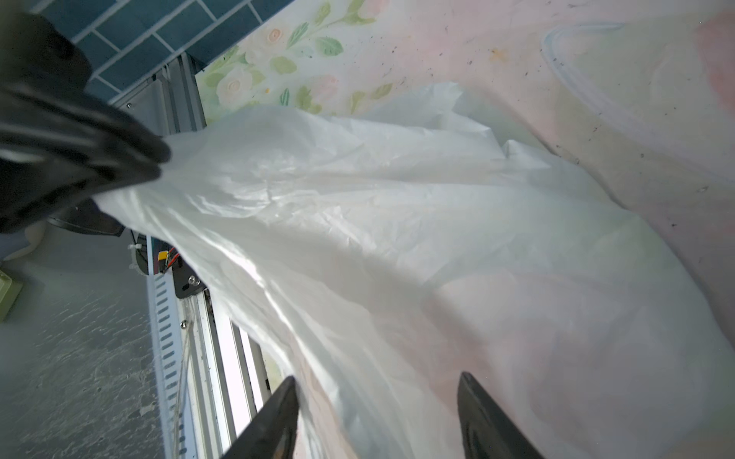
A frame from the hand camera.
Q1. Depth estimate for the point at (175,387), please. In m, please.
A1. 0.302 m.

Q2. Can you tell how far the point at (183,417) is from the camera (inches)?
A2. 11.4 in.

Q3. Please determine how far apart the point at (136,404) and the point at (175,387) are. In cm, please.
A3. 6.0 cm.

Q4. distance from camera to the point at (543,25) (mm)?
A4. 288 mm.

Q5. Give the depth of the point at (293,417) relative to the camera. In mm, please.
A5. 86 mm.

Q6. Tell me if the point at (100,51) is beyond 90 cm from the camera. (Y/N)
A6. N.

